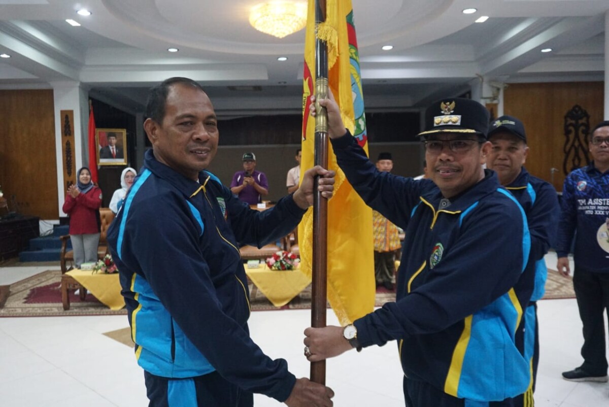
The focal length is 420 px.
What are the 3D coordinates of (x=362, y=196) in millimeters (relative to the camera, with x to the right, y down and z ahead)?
(240, -31, 1757)

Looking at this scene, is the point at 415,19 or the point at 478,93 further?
the point at 478,93

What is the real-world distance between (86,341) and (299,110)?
970cm

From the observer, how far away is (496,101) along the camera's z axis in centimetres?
853

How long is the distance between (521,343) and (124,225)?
1373 millimetres

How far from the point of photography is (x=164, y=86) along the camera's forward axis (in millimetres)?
1254

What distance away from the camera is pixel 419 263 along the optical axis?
1331mm

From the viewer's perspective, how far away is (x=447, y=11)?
5.31 m

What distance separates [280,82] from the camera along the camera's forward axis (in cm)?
951

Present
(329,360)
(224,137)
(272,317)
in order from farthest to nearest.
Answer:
(224,137) > (272,317) > (329,360)

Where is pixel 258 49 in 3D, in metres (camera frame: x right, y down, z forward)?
(-0.77, -2.58, 7.05)

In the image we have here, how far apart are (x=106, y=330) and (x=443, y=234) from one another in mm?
3898

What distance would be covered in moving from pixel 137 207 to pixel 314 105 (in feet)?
2.49

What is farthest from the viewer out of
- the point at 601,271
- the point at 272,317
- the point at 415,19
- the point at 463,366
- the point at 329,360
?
the point at 415,19

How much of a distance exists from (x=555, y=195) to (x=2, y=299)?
567 cm

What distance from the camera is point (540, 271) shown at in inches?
85.6

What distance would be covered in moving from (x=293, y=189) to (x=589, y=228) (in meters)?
4.38

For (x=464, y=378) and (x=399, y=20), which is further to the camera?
(x=399, y=20)

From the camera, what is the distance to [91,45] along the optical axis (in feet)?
24.7

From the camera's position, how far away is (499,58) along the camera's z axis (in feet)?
24.6

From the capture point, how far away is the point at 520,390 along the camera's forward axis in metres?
1.22

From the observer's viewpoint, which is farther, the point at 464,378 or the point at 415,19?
the point at 415,19

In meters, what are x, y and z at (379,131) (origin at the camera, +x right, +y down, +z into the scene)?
(2.30, -2.21, 12.88)
